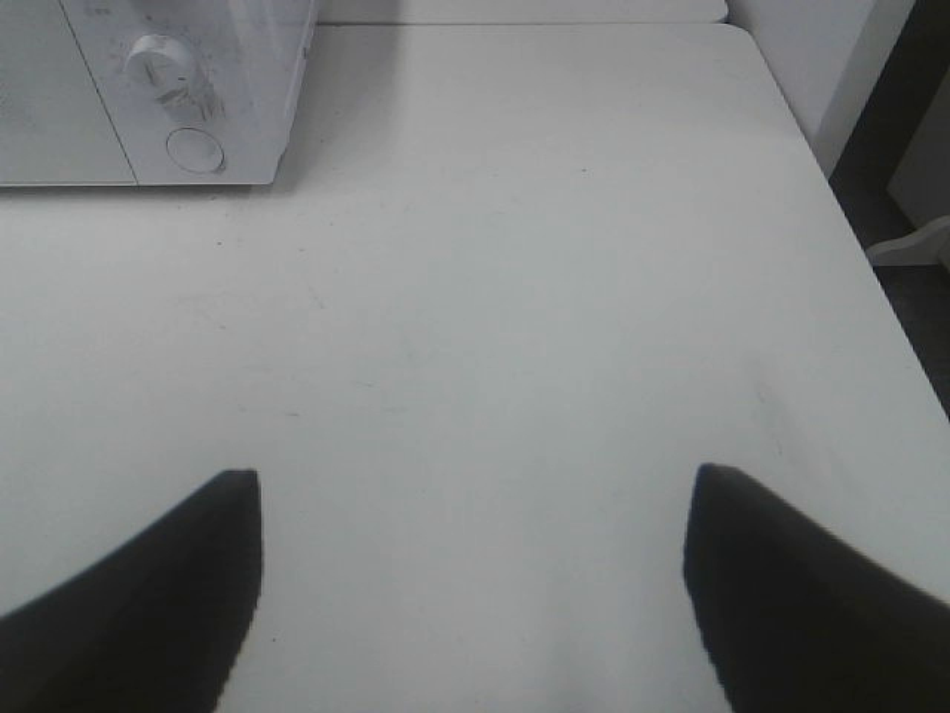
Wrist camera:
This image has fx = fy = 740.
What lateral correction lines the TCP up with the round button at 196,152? Left 17.3 centimeters
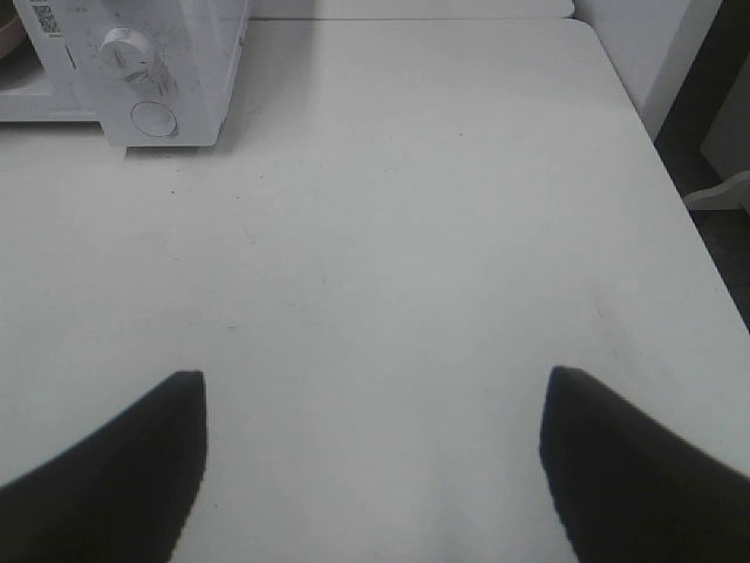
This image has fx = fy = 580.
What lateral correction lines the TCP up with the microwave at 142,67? Left 16.4 centimeters
